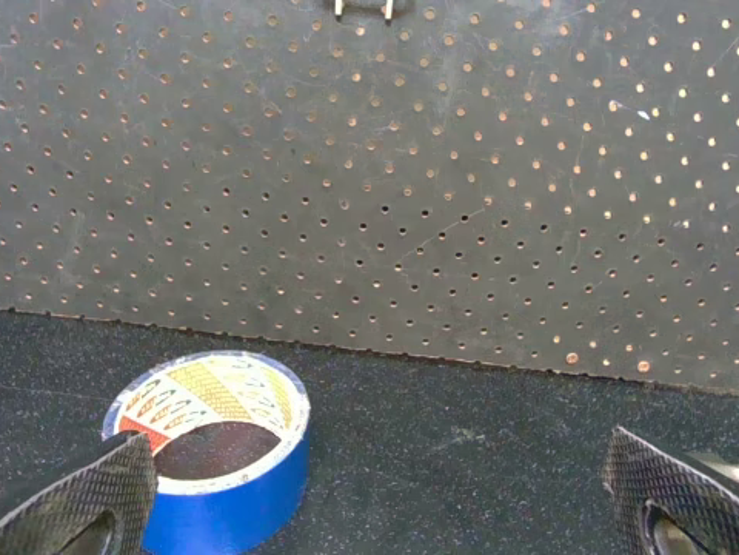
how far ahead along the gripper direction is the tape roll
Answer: around 0.142m
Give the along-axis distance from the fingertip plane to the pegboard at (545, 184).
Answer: around 0.236m
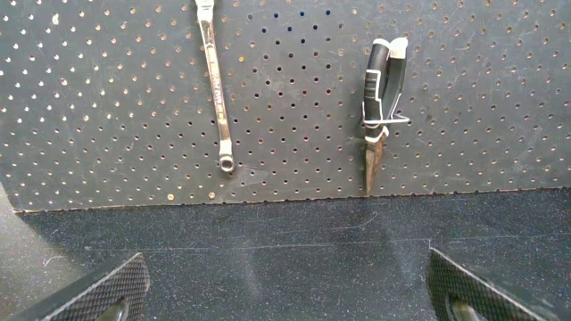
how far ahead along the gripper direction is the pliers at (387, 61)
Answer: around 0.237m
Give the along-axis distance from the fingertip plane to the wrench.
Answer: around 0.235m
